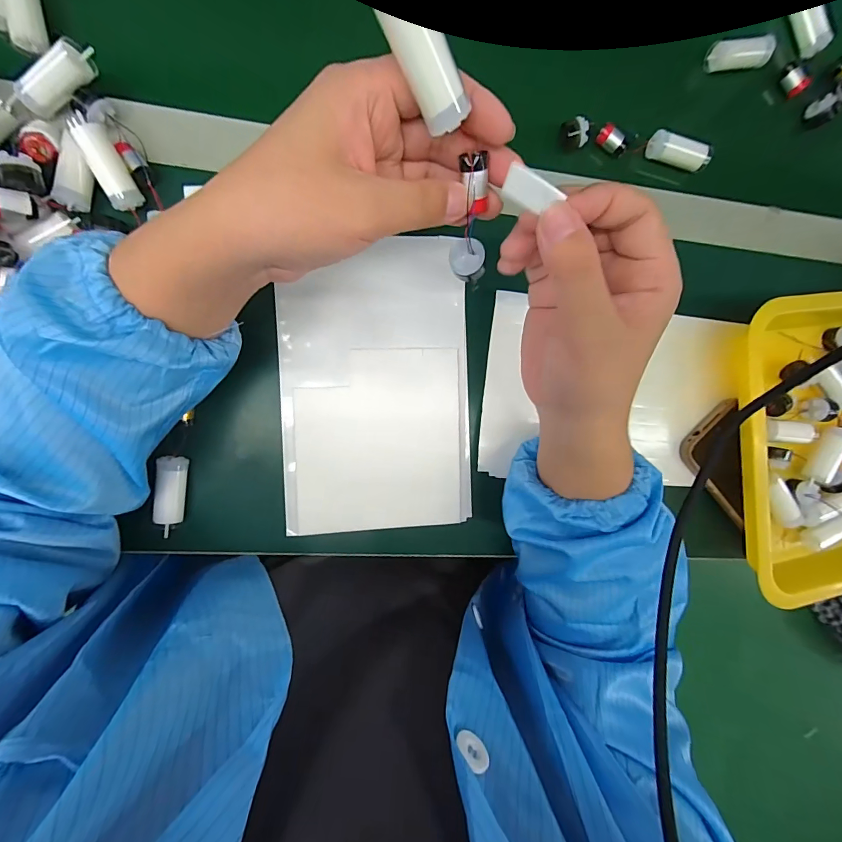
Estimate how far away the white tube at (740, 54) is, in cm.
35.2
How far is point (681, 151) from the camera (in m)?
0.335
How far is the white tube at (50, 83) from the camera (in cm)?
26.0
